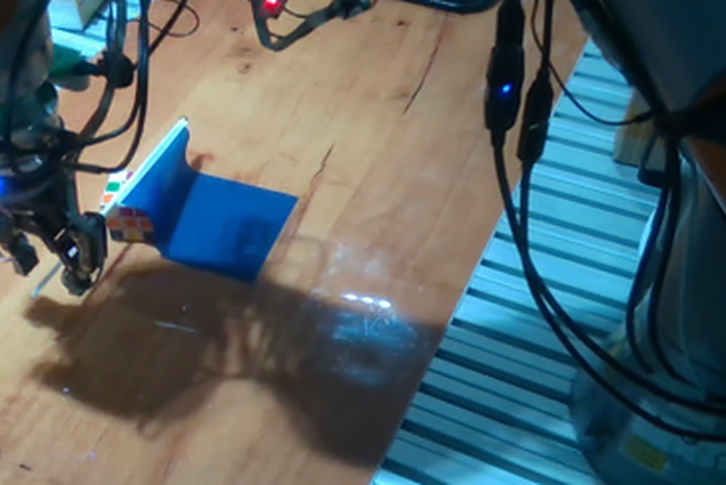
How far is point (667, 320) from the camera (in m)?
0.689
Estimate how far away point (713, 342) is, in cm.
66.4
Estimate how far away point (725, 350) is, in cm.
65.9
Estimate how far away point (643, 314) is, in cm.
71.3
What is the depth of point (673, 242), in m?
0.697
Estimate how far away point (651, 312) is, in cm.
70.4
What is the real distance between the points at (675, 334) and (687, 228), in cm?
8.0
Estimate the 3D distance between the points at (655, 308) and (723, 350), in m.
0.059
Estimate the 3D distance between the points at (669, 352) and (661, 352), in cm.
0.8
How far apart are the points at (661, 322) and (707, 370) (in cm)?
4.8
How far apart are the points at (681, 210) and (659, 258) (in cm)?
4.0
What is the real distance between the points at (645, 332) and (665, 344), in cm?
2.2
